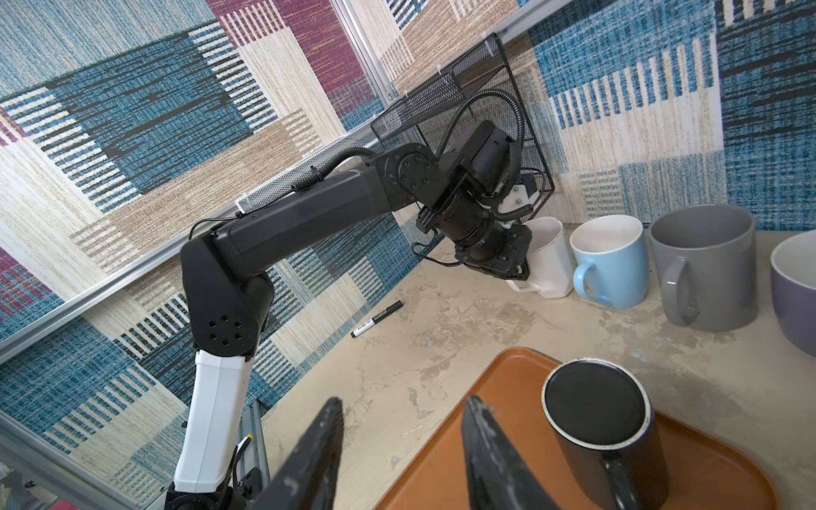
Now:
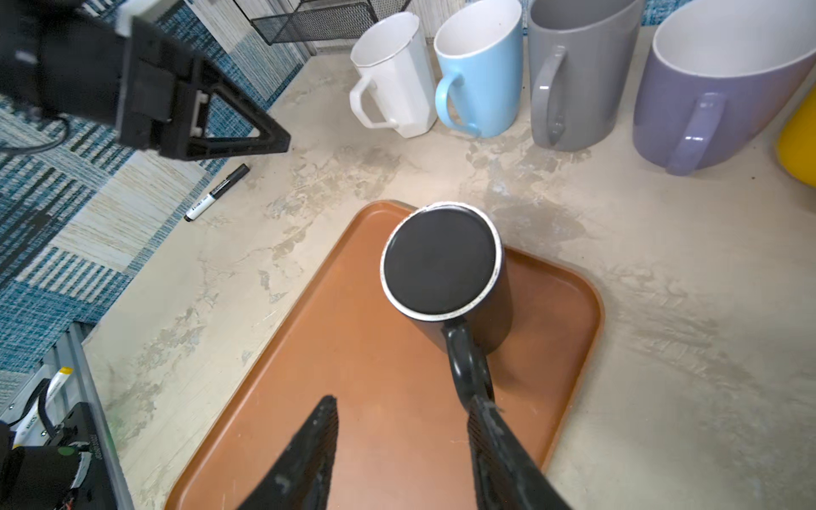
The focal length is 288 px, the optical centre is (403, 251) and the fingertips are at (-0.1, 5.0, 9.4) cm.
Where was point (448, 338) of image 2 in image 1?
[606, 470]
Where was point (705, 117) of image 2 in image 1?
out of view
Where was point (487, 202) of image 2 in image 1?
[625, 364]
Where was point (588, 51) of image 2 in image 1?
[711, 262]
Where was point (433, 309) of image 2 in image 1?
[592, 440]
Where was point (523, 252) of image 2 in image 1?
[673, 418]
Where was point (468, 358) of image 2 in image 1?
[631, 497]
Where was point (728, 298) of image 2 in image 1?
out of view
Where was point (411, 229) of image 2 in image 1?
[566, 373]
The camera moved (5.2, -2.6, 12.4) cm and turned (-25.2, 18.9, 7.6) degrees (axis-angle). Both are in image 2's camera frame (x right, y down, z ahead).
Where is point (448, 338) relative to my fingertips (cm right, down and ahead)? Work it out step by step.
Same point in image 1: (606, 470)
Lens distortion: small, but non-square pixels can throw off triangulation
Estimated depth ≈ 16.8 cm
Right of the camera ≈ 2.6 cm
Down from the camera ≈ 4.8 cm
Offset = (right, down, depth) - fingertips = (2.6, 4.8, 16.8) - (-0.1, 5.0, 9.4) = (2.7, -0.2, 7.4) cm
Would closing now pinch that exact spot? no
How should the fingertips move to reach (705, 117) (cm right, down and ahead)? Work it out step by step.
Same point in image 1: out of view, so can't triangulate
Estimated depth ≈ 18.2 cm
Right of the camera ≈ 19.2 cm
Down from the camera ≈ -8.0 cm
Offset = (right, down, depth) - fingertips = (19.2, -8.0, 18.2) - (-0.1, 5.0, 9.4) = (19.3, -13.0, 8.8) cm
Would closing now pinch that exact spot? no
